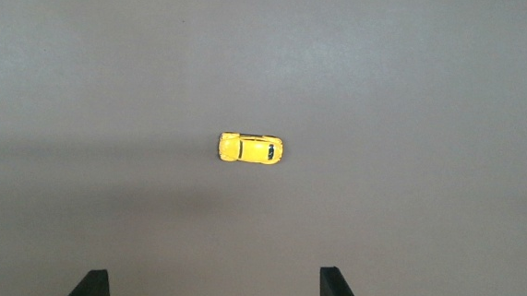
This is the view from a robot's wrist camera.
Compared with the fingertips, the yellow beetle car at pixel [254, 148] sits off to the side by 4 cm right.
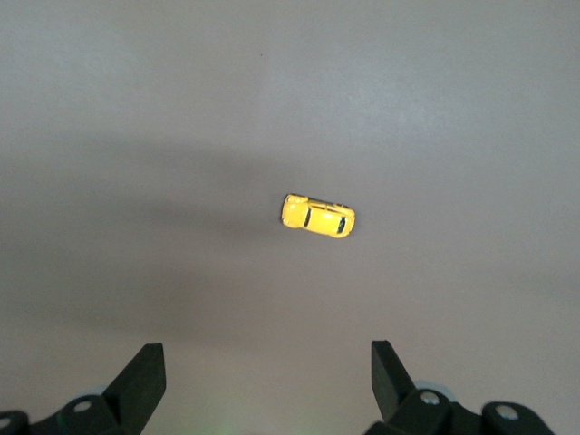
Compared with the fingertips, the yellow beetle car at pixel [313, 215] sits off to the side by 4 cm right.
